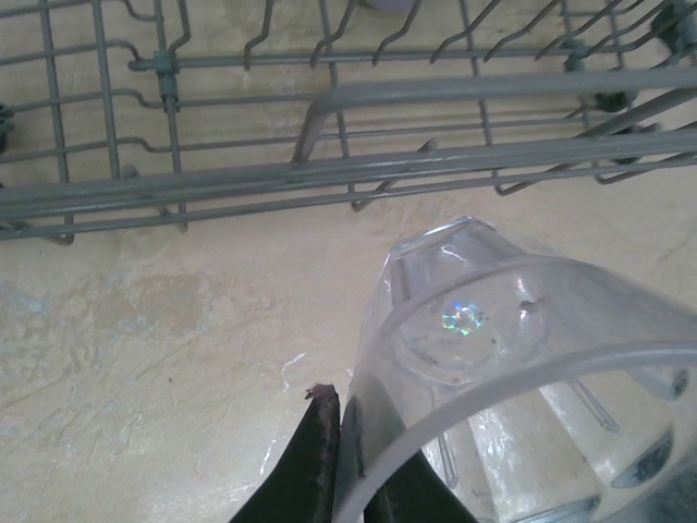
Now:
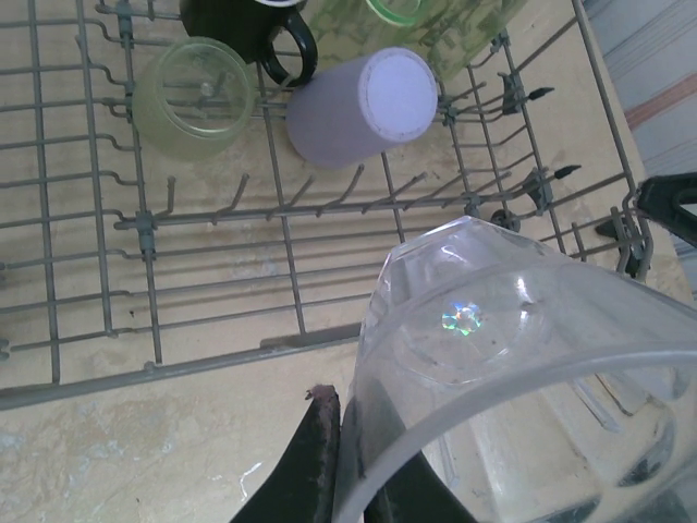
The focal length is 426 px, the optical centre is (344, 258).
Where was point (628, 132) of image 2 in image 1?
out of view
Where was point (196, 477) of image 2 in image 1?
[232, 362]
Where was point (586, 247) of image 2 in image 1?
out of view
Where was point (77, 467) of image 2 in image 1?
[106, 340]
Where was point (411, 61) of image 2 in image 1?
out of view
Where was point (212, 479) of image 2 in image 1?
[250, 366]
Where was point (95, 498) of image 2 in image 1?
[125, 373]
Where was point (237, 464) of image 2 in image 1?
[278, 352]
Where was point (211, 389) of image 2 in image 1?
[249, 268]
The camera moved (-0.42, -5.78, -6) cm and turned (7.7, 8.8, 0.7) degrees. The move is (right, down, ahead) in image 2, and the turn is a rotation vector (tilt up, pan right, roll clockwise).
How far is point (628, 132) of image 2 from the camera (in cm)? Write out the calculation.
In image 1: out of view, so can't triangulate
Depth ≈ 61.6 cm
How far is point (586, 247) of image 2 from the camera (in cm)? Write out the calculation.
In image 1: out of view, so can't triangulate
Depth ≈ 52.8 cm
